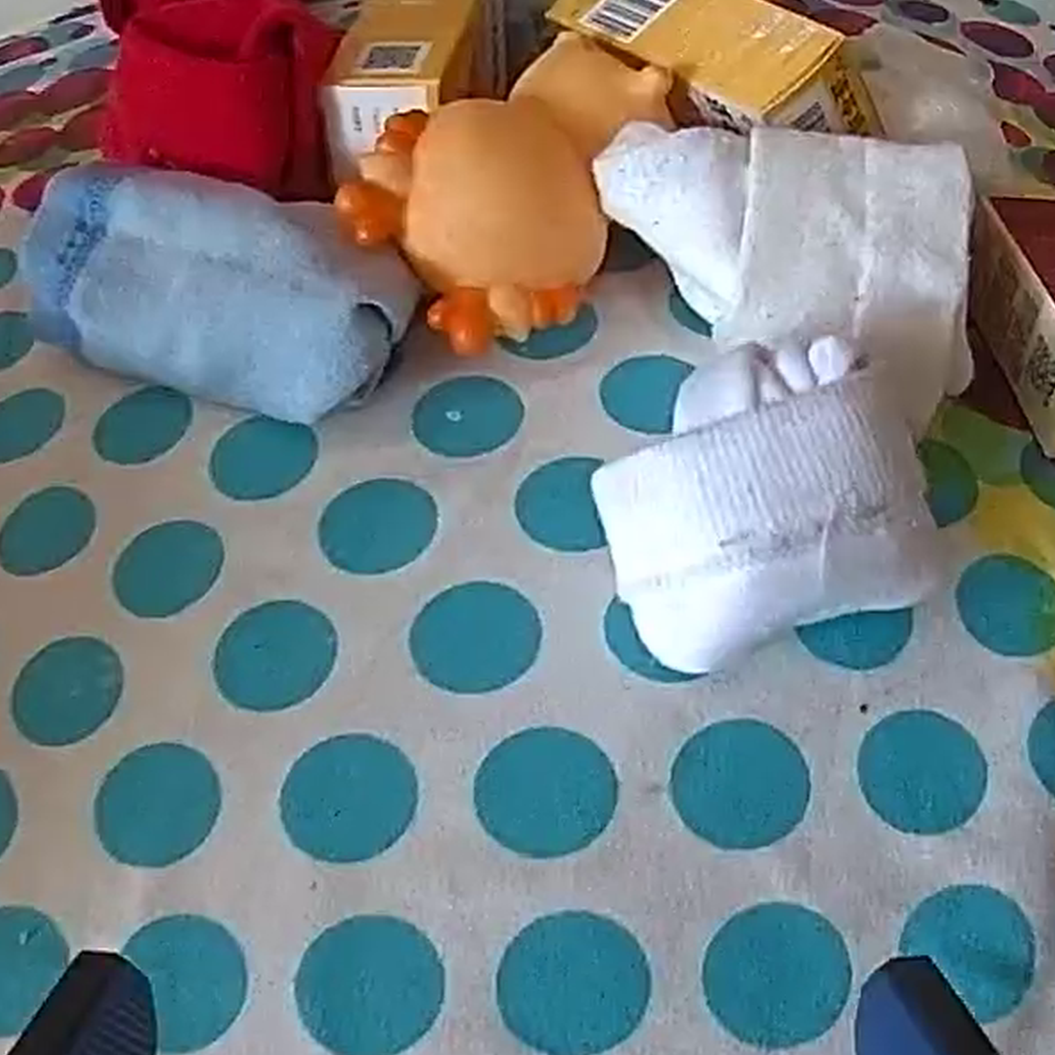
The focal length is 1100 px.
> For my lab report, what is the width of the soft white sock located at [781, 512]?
54 mm
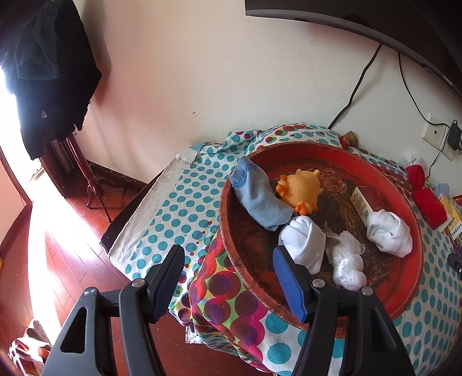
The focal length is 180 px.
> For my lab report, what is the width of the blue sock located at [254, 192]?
39 mm
